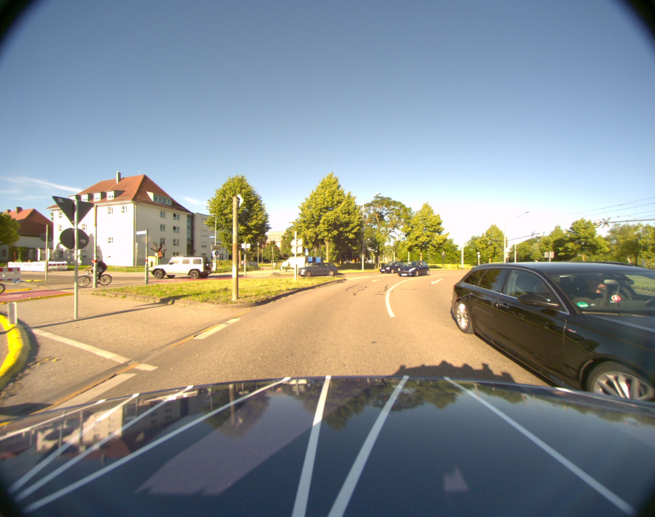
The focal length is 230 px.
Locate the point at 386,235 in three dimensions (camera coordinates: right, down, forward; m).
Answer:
(10.26, -4.53, 40.80)

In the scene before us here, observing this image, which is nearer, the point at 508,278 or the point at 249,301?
the point at 508,278

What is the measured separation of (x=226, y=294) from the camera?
32.9 feet

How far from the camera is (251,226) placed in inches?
1088

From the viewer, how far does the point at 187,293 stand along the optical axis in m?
10.2

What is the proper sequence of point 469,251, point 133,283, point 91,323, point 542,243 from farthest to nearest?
point 469,251
point 542,243
point 133,283
point 91,323

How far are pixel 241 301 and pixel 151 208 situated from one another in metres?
47.1

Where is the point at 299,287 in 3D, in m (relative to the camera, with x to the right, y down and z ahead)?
(-1.64, 1.46, 12.93)

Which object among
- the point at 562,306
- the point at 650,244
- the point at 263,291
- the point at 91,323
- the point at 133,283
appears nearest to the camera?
the point at 562,306

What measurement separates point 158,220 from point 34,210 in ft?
150

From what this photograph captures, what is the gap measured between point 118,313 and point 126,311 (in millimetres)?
259

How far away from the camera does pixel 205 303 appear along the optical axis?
26.6 ft

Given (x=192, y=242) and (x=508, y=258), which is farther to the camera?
(x=192, y=242)

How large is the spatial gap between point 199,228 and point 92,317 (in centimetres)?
5350

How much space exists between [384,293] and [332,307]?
4577 millimetres

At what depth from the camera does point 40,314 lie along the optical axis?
7.41 metres

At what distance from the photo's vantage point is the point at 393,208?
42402mm

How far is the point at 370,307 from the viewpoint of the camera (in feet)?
28.0

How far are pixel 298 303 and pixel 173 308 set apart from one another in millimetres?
4290

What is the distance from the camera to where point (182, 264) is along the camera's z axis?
63.6 ft

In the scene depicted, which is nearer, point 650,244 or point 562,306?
point 562,306

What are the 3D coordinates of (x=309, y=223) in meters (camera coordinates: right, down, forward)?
(-2.34, -4.53, 27.87)

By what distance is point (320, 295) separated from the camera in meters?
11.0
